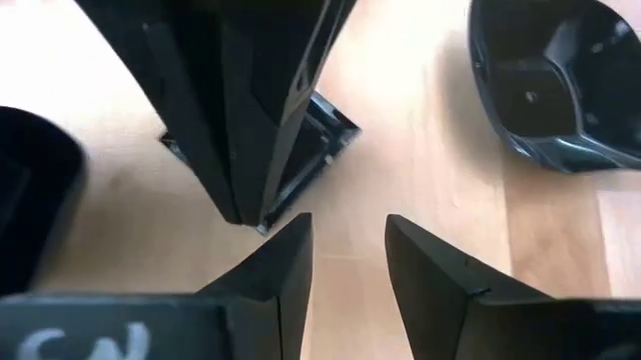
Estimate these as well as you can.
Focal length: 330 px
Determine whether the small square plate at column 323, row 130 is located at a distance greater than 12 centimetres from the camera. yep
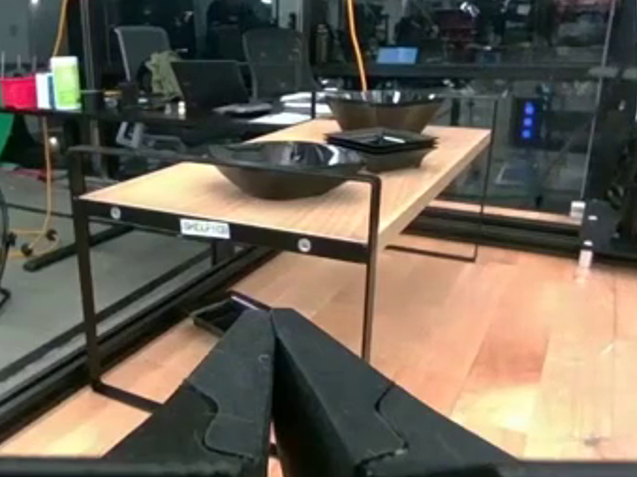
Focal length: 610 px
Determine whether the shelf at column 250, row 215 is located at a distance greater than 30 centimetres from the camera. yep
